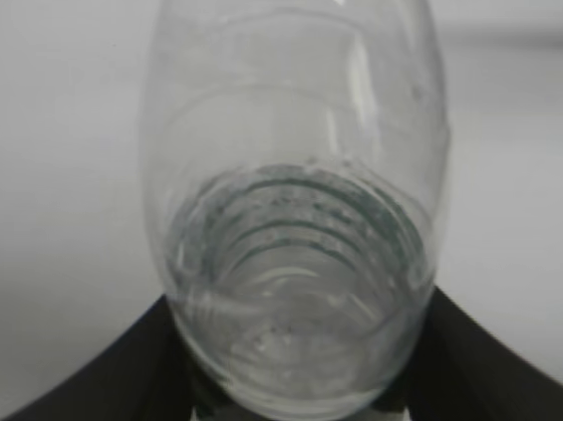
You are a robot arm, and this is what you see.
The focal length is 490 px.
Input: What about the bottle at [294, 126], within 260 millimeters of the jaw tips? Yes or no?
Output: Yes.
